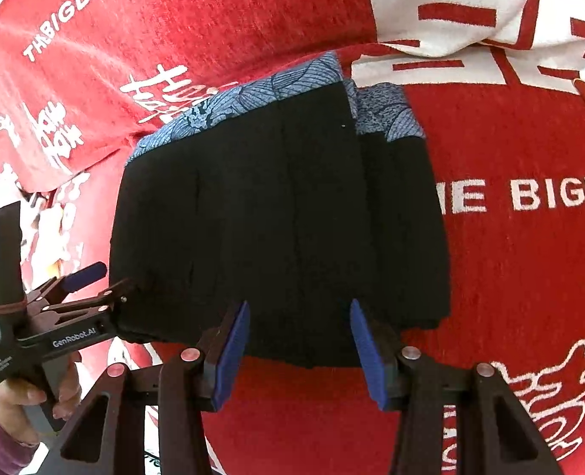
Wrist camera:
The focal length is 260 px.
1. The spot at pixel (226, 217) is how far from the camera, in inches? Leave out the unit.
6.5
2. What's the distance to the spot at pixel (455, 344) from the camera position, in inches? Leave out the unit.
5.4
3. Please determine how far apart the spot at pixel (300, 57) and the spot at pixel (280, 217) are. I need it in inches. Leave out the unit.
7.8
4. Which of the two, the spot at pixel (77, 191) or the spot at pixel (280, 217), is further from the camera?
spot at pixel (77, 191)
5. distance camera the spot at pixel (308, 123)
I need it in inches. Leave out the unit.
5.9
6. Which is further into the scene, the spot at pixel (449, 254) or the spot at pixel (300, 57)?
spot at pixel (300, 57)
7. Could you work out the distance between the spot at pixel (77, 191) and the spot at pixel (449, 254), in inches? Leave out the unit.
29.2
